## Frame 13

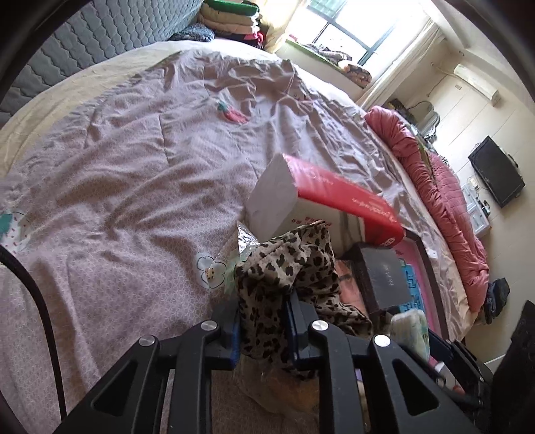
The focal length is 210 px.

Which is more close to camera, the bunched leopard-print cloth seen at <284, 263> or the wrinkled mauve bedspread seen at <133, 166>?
The bunched leopard-print cloth.
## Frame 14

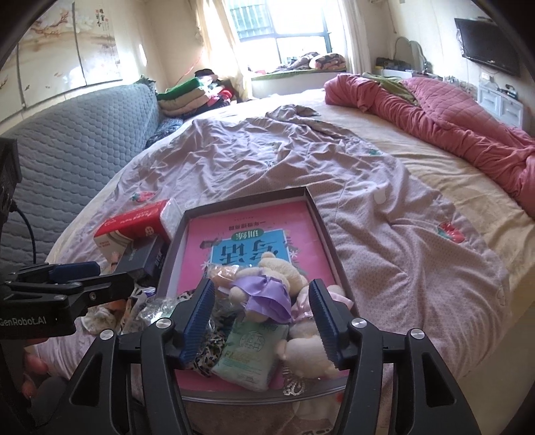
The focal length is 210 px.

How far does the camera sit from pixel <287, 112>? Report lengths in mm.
723 millimeters.
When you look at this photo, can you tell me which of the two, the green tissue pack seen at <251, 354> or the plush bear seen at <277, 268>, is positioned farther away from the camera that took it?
The plush bear.
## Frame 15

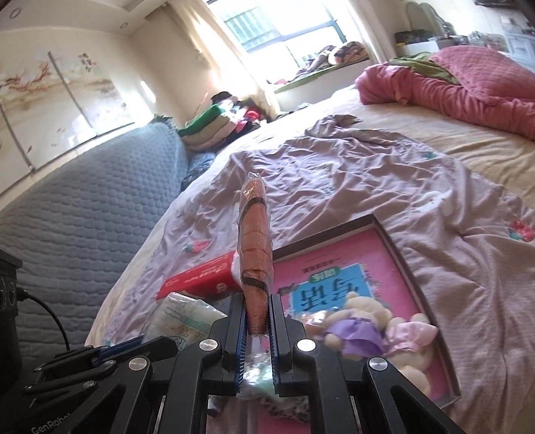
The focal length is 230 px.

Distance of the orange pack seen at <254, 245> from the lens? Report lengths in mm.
118 millimeters.
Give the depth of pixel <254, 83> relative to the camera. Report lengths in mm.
2320 millimeters.
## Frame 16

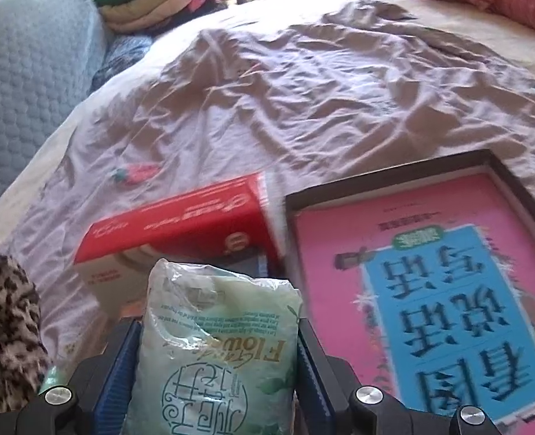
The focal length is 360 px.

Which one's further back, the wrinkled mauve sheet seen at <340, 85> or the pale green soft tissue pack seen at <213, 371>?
The wrinkled mauve sheet.
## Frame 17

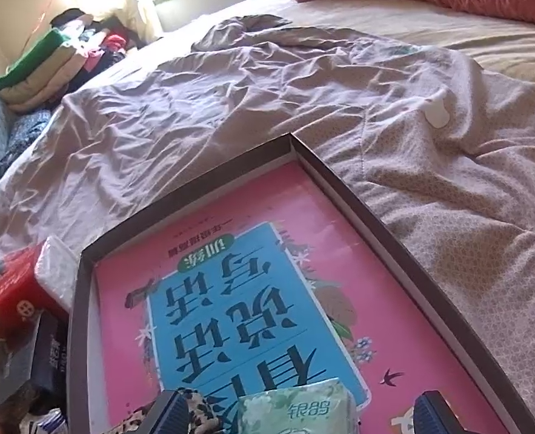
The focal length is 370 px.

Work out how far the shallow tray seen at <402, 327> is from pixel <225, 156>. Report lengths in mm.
266 millimeters.
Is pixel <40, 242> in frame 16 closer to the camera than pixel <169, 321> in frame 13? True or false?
False.
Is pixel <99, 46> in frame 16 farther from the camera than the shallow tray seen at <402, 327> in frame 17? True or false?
True.
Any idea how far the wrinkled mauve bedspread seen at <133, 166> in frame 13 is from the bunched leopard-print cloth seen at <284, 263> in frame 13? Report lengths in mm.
185 millimeters.
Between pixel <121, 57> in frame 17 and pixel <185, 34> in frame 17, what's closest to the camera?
Pixel <185, 34> in frame 17.
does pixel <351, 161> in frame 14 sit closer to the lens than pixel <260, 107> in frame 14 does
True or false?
True.
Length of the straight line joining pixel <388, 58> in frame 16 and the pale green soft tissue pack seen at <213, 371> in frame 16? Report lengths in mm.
635 millimeters.
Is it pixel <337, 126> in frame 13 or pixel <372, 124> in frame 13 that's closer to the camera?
Pixel <337, 126> in frame 13.
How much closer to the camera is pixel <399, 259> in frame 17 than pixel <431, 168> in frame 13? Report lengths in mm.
702 millimeters.
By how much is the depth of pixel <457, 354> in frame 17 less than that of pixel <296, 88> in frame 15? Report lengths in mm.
2422 millimeters.
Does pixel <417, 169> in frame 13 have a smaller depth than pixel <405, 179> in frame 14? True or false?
False.
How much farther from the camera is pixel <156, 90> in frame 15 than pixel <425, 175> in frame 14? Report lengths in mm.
1911 millimeters.
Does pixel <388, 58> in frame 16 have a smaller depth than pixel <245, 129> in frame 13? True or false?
False.
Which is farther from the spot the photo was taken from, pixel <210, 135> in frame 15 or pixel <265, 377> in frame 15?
Pixel <210, 135> in frame 15.
